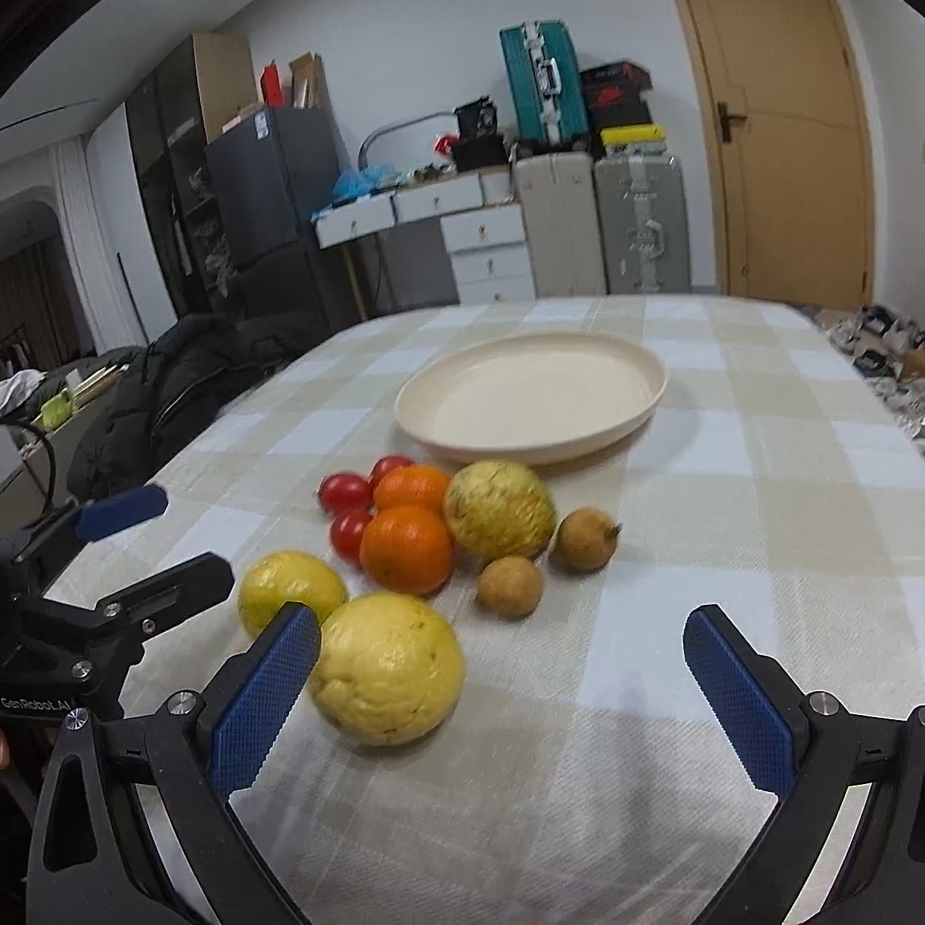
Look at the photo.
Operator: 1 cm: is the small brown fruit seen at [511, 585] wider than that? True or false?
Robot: True
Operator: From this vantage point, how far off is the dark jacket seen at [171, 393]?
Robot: The dark jacket seen at [171, 393] lies at roughly 64.9 cm from the camera.
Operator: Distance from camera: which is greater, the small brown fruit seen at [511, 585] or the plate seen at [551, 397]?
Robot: Depth comparison of the small brown fruit seen at [511, 585] and the plate seen at [551, 397]: the farther is the plate.
